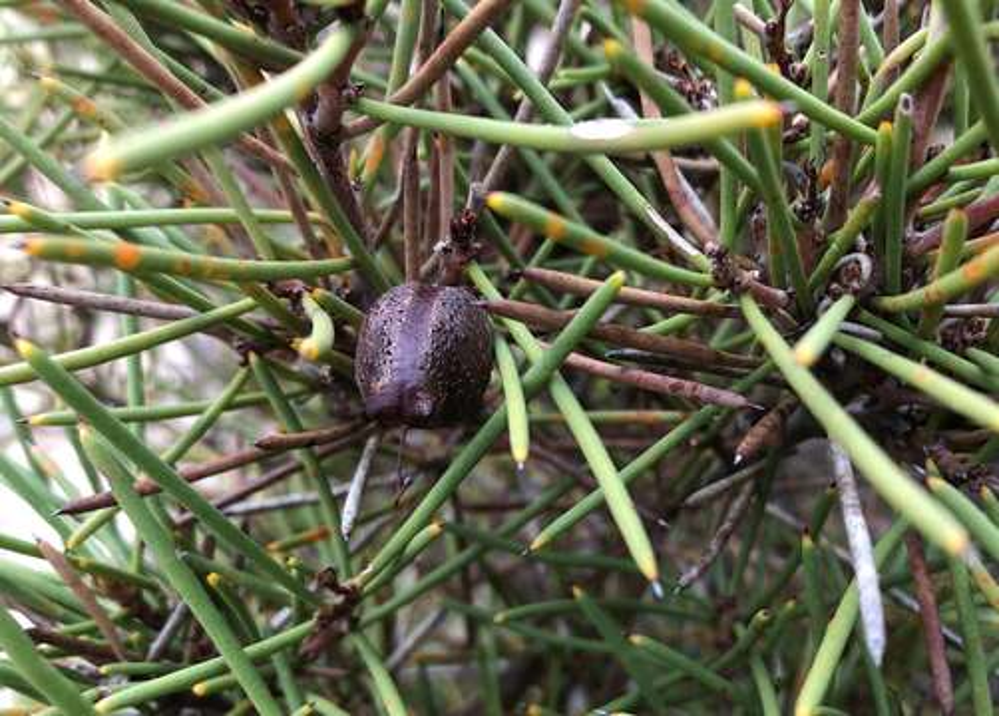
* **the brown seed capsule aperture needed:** 1.8 cm
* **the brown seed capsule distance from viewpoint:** 21.7 cm
